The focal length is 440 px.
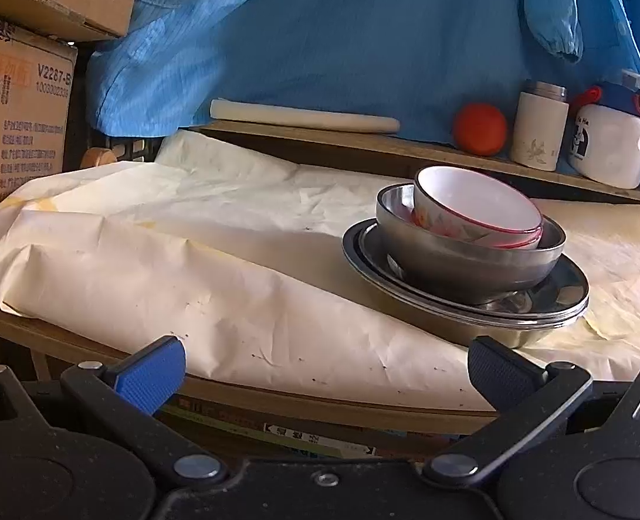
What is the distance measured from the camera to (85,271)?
8.01 inches

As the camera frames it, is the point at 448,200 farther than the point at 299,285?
Yes

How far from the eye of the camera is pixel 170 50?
387 millimetres

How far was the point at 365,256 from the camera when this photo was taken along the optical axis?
261 mm

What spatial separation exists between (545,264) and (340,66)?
401mm

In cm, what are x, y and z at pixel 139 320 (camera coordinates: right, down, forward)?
(-8.5, 2.9, 19.3)

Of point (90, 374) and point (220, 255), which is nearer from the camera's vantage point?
point (90, 374)

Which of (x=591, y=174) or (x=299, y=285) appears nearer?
(x=299, y=285)

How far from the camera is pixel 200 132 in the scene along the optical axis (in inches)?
20.43

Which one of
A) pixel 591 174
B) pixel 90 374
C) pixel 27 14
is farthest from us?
pixel 591 174

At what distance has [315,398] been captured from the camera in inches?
7.36

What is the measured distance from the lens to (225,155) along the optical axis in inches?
20.21

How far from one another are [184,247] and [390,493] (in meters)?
0.203

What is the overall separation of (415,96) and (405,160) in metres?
0.094

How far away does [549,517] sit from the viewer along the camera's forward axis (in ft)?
0.155

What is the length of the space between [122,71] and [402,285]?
31.6cm

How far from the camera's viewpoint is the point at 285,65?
0.521m

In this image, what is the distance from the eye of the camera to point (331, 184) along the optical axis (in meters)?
0.519

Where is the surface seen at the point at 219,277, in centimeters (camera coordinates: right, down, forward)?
(-5.2, 0.9, 22.6)

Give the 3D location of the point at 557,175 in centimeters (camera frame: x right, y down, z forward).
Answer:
(30.4, -10.5, 49.7)

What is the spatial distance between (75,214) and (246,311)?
0.390 ft

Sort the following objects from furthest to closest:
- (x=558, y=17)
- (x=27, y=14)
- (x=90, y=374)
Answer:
(x=558, y=17), (x=27, y=14), (x=90, y=374)

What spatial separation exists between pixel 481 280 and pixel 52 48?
351 millimetres
